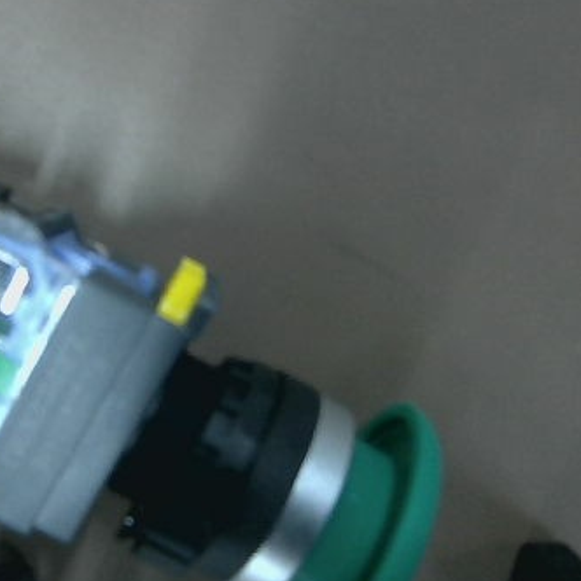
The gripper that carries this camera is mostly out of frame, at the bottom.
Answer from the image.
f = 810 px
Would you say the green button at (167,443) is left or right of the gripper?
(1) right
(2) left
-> (2) left
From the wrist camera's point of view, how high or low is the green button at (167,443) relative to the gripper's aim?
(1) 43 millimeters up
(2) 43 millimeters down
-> (1) 43 millimeters up
